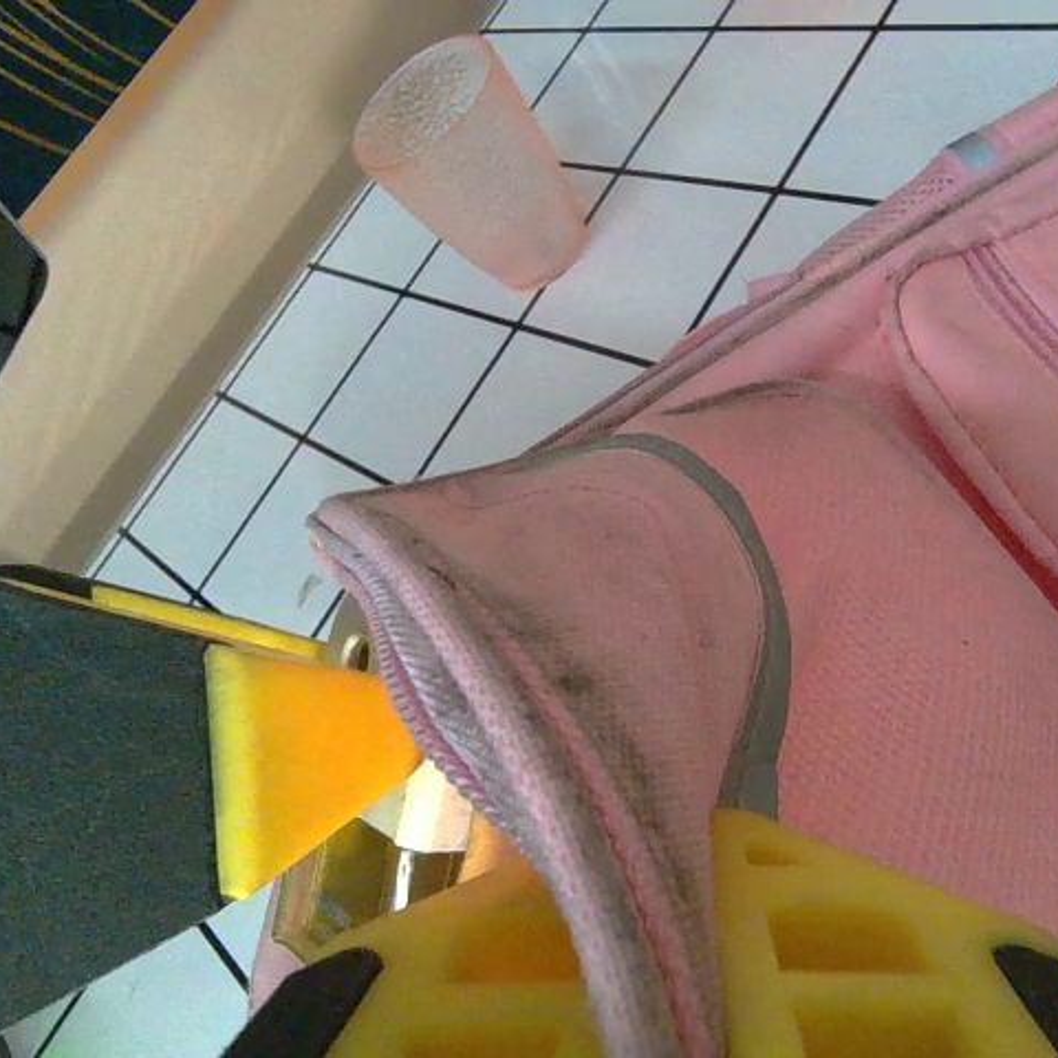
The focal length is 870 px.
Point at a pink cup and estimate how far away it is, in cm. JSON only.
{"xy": [448, 137], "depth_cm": 35.4}
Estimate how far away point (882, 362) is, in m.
0.243
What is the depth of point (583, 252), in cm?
43.8
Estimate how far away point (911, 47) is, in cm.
39.5
